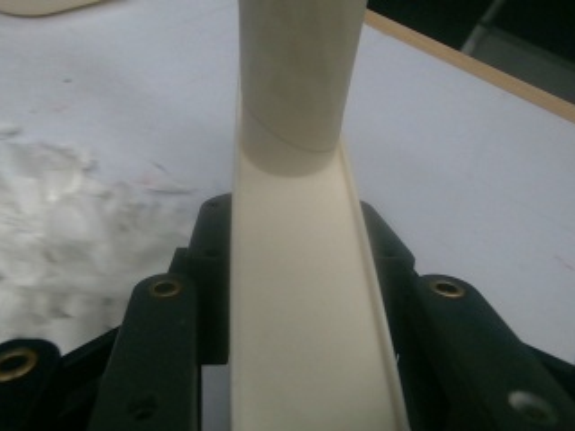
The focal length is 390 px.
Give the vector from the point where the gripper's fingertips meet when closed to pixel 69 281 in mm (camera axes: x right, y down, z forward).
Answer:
(-82, 19, 29)

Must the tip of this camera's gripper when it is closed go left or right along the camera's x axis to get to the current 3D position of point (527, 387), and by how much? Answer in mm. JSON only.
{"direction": "right", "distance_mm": 33}

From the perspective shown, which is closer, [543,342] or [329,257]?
[329,257]

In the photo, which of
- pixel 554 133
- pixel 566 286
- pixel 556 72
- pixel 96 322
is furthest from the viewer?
pixel 556 72

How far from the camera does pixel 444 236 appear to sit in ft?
0.722

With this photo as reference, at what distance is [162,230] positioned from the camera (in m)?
0.172

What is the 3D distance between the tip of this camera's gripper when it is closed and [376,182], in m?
0.136

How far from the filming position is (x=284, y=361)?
6.8 centimetres

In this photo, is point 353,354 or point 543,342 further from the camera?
point 543,342

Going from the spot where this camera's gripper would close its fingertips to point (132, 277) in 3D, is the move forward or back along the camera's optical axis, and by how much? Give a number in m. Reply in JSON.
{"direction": "forward", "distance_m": 0.039}

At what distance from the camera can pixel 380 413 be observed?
0.210ft

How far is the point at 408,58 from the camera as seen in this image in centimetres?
36.1

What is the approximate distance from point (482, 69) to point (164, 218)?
39.7 centimetres

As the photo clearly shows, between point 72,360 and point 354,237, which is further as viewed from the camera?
point 354,237

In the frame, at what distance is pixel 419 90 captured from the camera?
32.4 centimetres

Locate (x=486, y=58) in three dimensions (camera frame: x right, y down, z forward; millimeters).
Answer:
(716, -572, 1485)

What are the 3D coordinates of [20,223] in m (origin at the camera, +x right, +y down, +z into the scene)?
(-0.113, 0.003, 0.154)

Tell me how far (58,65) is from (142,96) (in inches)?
2.28

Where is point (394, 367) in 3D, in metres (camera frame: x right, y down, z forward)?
(0.018, 0.026, 0.069)

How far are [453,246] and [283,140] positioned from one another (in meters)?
0.153

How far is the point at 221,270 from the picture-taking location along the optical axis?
3.18 inches

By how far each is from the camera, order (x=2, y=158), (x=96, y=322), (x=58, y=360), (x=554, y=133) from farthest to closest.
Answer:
(x=554, y=133), (x=2, y=158), (x=96, y=322), (x=58, y=360)

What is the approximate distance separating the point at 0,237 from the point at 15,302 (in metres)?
0.034

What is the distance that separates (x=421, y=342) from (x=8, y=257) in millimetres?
150

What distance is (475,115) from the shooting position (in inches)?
12.60

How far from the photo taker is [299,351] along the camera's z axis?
0.069m

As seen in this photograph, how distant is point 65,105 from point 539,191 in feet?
0.988
